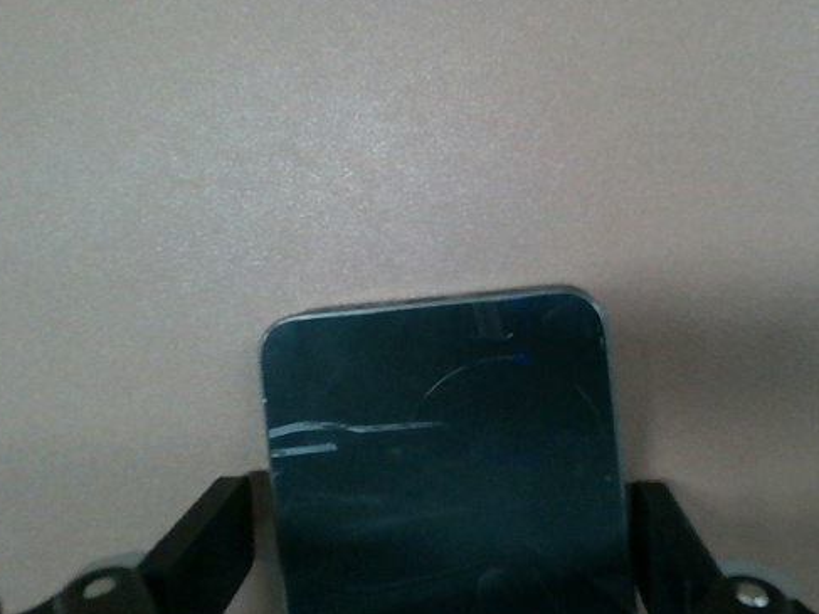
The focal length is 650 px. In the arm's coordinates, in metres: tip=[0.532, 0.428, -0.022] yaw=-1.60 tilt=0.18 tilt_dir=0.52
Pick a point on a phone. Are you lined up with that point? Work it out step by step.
Phone: at (446, 466)
Where the gripper would land: (447, 496)
Gap right in the image ≈ 0.005 m
Gap up in the image ≈ 0.015 m
Image right, in the arm's axes = (cos(yaw), sin(yaw)) = (cos(-1.60), sin(-1.60)) = (-0.029, -1.000)
Image up, in the arm's axes = (-sin(yaw), cos(yaw)) = (1.000, -0.029)
Move = gap right × image right + gap up × image up = 0.005 × (-0.029, -1.000) + 0.015 × (1.000, -0.029) = (0.015, -0.005) m
Target = tip + move = (0.532, 0.428) + (0.015, -0.005) = (0.547, 0.423) m
Length of the move = √(0.015² + (-0.005)²) = 0.016 m
Lined up (within 0.02 m)? 0.016 < 0.02, so yes
